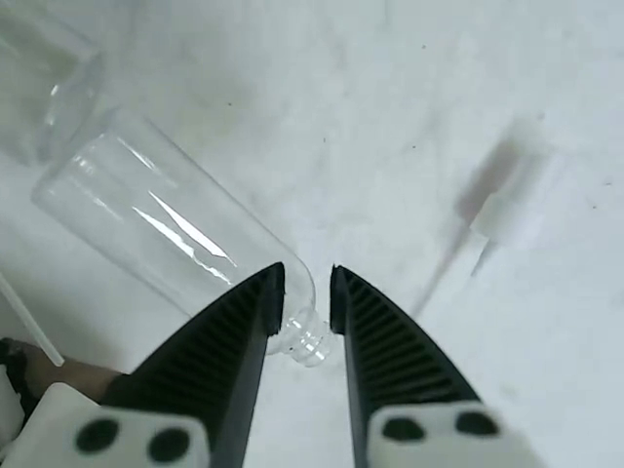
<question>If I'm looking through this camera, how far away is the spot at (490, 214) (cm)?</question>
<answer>19.5 cm</answer>
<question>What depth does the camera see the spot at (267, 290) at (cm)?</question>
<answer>12.5 cm</answer>
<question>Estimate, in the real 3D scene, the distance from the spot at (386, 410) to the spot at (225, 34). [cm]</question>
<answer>14.1 cm</answer>
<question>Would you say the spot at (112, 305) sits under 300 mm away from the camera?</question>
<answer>Yes</answer>
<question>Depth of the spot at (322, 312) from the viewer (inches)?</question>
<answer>7.8 in</answer>
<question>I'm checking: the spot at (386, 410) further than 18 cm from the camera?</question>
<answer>No</answer>
